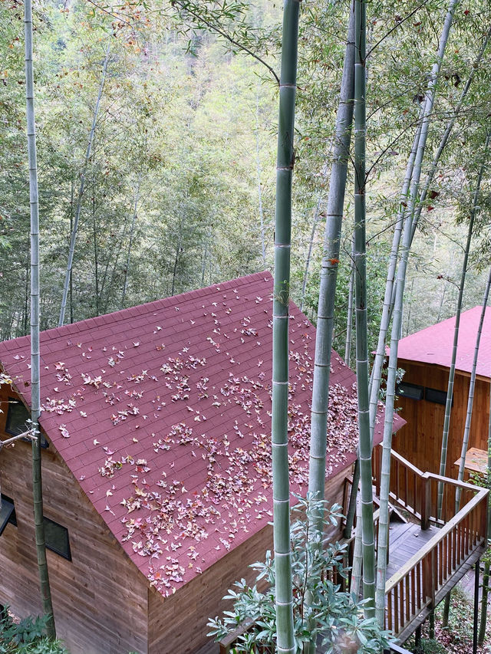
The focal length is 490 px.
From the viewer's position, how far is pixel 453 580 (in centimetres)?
491

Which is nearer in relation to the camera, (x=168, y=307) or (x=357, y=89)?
(x=357, y=89)

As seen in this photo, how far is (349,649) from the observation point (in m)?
2.20

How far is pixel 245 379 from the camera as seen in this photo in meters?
5.39

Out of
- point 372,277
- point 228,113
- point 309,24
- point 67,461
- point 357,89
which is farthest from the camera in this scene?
point 228,113

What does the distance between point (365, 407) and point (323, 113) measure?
11.7ft

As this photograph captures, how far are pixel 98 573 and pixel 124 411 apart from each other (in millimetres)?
1331

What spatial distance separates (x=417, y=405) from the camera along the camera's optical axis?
8.39m

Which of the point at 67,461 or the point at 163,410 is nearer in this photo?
the point at 67,461

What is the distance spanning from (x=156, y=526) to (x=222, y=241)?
8221 millimetres

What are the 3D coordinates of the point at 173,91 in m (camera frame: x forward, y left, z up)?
(8.43, 1.25, 4.05)

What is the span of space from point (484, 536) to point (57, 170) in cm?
759

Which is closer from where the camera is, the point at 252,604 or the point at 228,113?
the point at 252,604

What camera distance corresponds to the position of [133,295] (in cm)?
993

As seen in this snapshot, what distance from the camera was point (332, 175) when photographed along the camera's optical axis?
2498mm

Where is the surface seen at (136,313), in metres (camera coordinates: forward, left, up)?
(5.19, 1.15, 0.15)

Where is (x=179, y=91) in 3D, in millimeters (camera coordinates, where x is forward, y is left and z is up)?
(11516, 1539, 5527)

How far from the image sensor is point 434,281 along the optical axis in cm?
1457

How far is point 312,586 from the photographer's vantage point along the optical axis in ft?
7.73

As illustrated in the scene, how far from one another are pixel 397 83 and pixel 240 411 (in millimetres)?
3219

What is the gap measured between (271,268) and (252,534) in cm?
765

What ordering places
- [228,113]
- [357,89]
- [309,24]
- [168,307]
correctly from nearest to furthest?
[357,89], [309,24], [168,307], [228,113]

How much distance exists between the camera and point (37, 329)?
3.52m
